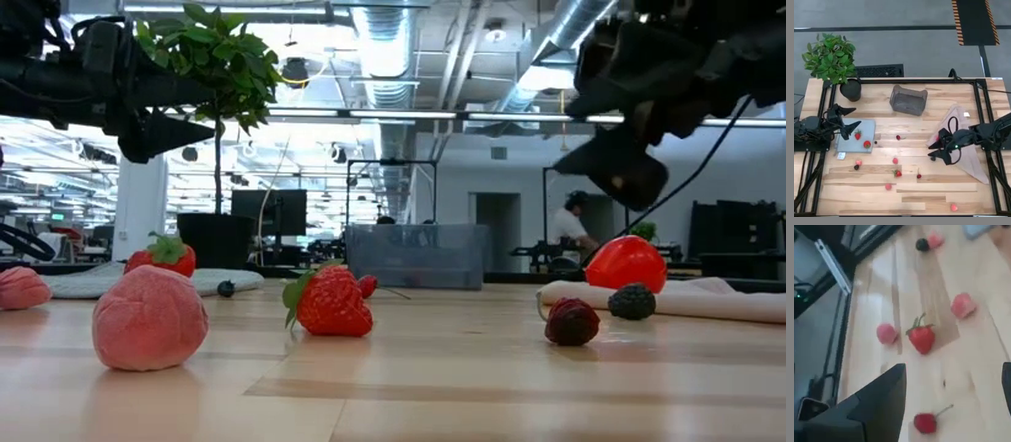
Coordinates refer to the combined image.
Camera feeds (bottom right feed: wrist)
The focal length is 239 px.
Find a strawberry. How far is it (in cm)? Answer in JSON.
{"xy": [922, 337], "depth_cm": 29.3}
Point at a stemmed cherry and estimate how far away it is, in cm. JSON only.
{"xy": [925, 422], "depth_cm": 24.0}
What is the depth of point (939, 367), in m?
0.282
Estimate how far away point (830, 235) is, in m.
0.580
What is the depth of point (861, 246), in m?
0.625
